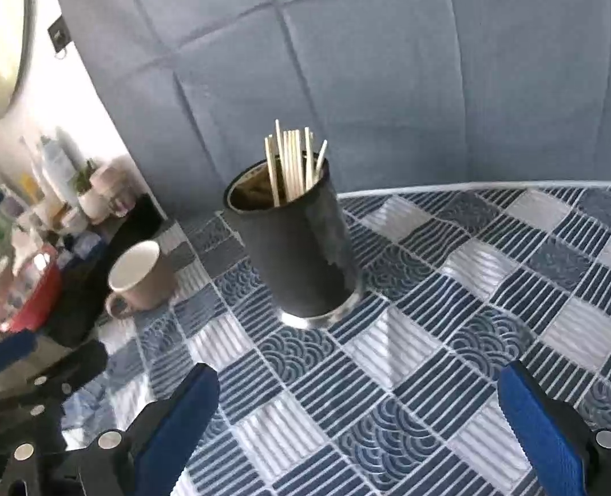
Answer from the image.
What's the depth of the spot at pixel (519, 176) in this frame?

Maybe 44.8 centimetres.

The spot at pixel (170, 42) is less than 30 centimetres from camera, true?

No

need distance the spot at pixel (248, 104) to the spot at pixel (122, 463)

Around 49.6 centimetres, point to point.

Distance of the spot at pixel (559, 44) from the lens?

About 29.3 centimetres from the camera.

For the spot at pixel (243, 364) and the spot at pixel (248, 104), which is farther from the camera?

Looks like the spot at pixel (248, 104).

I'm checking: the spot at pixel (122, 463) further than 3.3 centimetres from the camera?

Yes

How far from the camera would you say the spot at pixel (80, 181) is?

Estimated at 62.8 centimetres.

